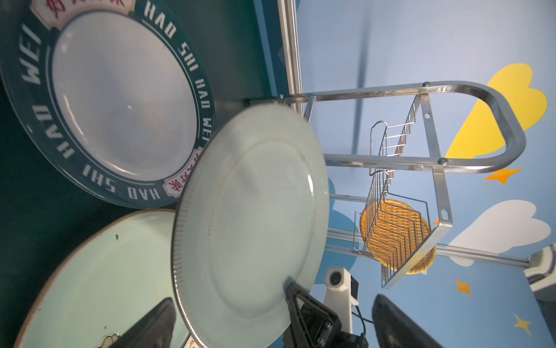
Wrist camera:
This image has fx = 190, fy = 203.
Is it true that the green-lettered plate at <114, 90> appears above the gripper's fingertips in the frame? yes
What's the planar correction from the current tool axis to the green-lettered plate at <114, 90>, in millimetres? 144 mm to the left, then 82 mm up
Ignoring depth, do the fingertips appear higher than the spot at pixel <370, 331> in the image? yes
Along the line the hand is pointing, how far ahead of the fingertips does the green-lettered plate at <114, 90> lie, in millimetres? approx. 131 mm
